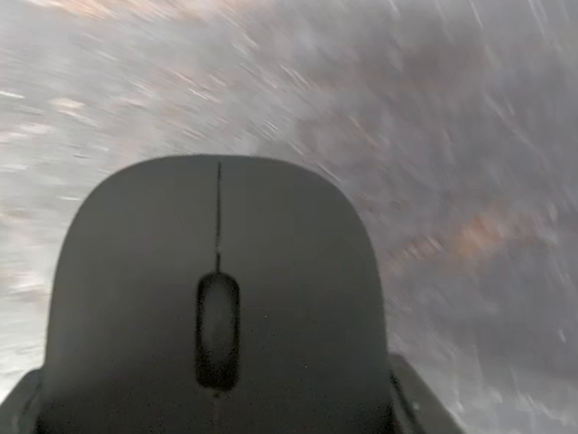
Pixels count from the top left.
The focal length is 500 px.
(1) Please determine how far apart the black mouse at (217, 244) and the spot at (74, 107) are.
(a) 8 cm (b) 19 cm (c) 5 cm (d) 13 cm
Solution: d
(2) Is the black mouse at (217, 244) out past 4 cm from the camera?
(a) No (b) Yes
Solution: b
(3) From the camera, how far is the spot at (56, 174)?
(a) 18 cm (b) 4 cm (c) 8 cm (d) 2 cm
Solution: a
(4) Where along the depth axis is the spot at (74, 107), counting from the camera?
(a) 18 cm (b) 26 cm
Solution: a
